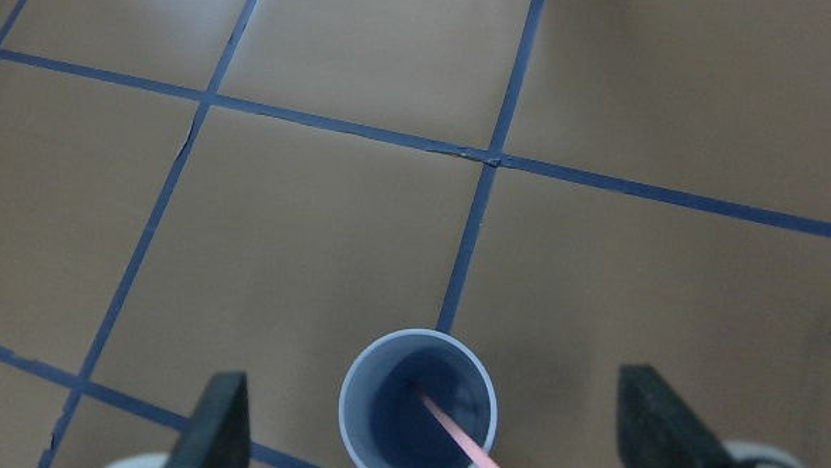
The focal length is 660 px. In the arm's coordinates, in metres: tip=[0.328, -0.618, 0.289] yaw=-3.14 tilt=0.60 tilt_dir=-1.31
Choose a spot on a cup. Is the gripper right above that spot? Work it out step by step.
Cup: pixel (394, 440)
Going straight down, the gripper lands at: (478, 435)
Offset right in the image ≈ -0.054 m
Offset up in the image ≈ 0.002 m
Image right, in the arm's axes = (cos(yaw), sin(yaw)) = (cos(-3.14), sin(-3.14)) = (-1.000, -0.002)
Image up, in the arm's axes = (-sin(yaw), cos(yaw)) = (0.002, -1.000)
Move = offset right × image right + offset up × image up = -0.054 × (-1.000, -0.002) + 0.002 × (0.002, -1.000) = (0.054, -0.002) m
Goal = tip + move = (0.328, -0.618) + (0.054, -0.002) = (0.382, -0.620) m
Length of the move = √(0.054² + (-0.002)²) = 0.054 m
Lined up (within 0.02 m)? 0.054 ≥ 0.02, so no
